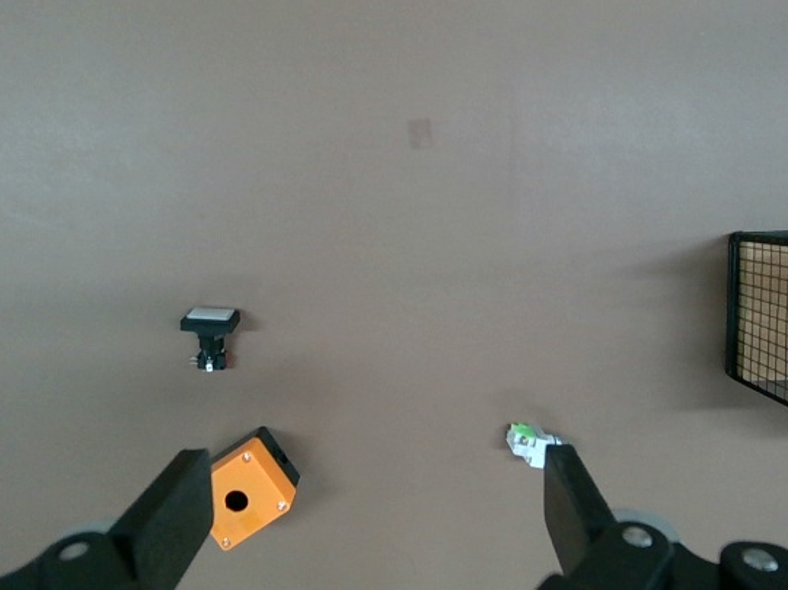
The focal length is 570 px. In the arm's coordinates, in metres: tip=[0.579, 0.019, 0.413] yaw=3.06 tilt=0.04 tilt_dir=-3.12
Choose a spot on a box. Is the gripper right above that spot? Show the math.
Box: pixel (243, 488)
Where the gripper would land: (393, 272)
Error right in the image ~ -0.145 m
Error up in the image ~ -0.195 m
Image right, in the arm's axes = (cos(yaw), sin(yaw)) = (cos(3.06), sin(3.06)) = (-0.997, 0.082)
Image up, in the arm's axes = (-sin(yaw), cos(yaw)) = (-0.082, -0.997)
Move = error right * image right + error up * image up = -0.145 * (-0.997, 0.082) + (-0.195) * (-0.082, -0.997) = (0.161, 0.183) m
Goal = tip + move = (0.579, 0.019) + (0.161, 0.183) = (0.740, 0.202) m
Length of the move = sqrt(0.161**2 + 0.183**2) = 0.244 m
Lined up (within 0.02 m)? 0.244 >= 0.02, so no
